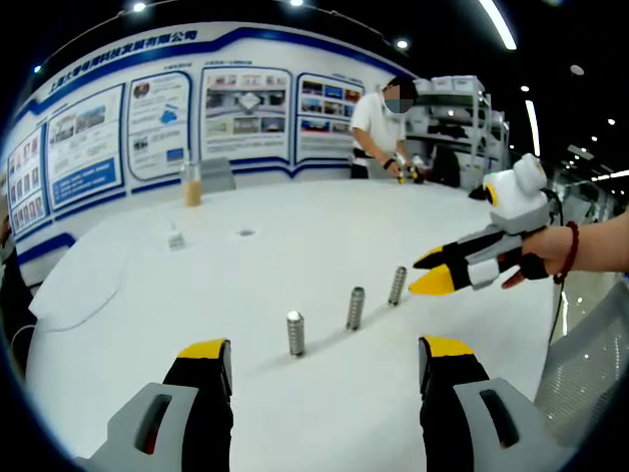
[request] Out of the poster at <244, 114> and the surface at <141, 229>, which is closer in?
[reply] The surface at <141, 229> is nearer the lens.
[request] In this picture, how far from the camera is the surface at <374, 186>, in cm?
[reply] 115.1 centimetres, roughly.
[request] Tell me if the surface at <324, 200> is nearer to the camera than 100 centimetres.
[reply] yes
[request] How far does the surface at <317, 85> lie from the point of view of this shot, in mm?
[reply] About 2004 millimetres.
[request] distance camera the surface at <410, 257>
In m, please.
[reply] It's 0.397 metres away.
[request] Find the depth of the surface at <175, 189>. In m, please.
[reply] I'd estimate 1.746 metres.
